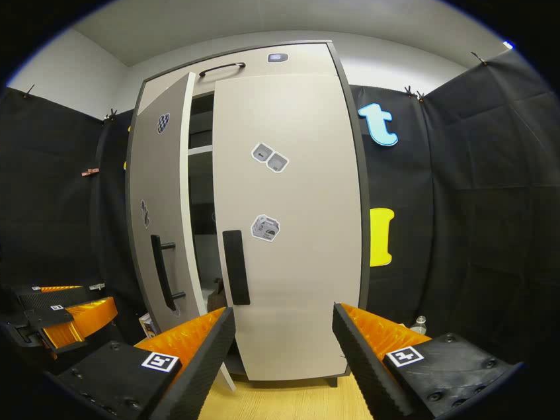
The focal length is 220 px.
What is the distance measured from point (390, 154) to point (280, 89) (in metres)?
0.84

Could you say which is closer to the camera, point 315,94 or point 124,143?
point 315,94

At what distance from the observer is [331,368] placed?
361mm

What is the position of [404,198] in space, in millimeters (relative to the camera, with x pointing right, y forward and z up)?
(645, 965, 70)

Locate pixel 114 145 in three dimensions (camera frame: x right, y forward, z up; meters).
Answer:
(-0.951, 0.895, 0.434)

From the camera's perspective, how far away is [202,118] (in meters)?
0.55

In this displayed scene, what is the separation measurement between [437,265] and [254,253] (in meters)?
1.08

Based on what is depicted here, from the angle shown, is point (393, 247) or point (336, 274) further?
point (393, 247)

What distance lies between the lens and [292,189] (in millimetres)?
358

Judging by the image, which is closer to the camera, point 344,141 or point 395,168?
point 344,141

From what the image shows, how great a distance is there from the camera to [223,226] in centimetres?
36.2

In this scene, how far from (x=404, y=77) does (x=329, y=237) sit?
4.865ft

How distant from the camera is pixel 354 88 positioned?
39.27 inches

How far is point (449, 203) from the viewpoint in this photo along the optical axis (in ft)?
2.73

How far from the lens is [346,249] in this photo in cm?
35.5

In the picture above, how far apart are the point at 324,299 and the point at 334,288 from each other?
1.21 inches

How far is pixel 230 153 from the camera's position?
0.36m

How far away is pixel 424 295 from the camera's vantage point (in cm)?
94.4

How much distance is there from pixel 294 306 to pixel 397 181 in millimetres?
919

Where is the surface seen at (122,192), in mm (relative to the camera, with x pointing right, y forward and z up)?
(-830, 894, 109)

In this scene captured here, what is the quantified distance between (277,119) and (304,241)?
0.25 meters
